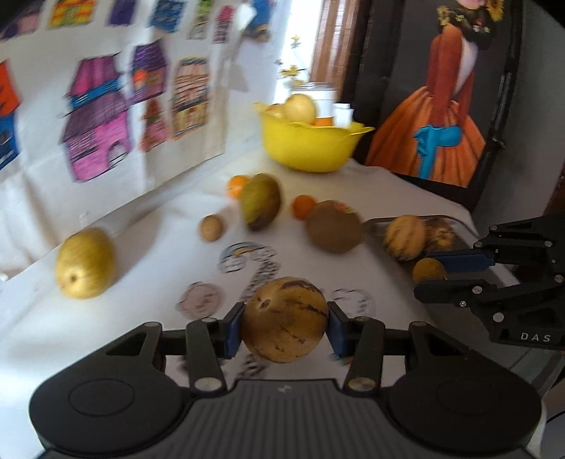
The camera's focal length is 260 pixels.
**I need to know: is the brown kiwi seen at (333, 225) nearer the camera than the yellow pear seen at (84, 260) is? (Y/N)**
N

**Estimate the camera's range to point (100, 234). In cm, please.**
It's roughly 17.4 centimetres from the lens.

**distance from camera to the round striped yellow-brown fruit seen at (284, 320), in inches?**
Maybe 4.9 inches.

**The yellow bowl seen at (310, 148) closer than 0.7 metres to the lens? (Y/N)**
Y

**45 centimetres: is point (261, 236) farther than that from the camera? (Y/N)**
N

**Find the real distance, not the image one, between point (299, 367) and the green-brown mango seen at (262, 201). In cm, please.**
The distance is about 17.3 centimetres.

